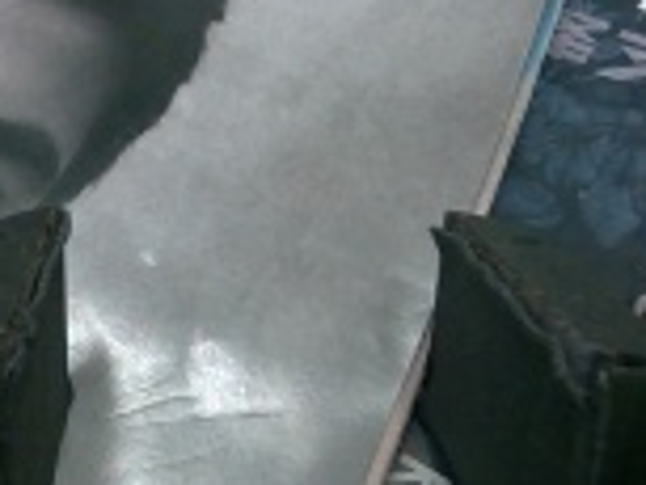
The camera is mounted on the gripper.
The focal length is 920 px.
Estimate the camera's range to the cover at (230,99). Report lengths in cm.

13.3

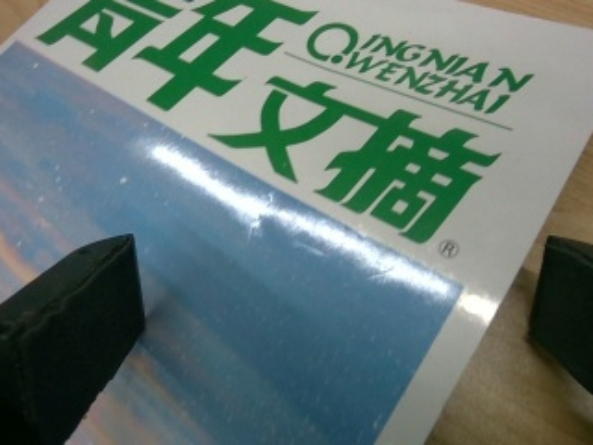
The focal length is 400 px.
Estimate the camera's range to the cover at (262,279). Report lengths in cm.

10.0

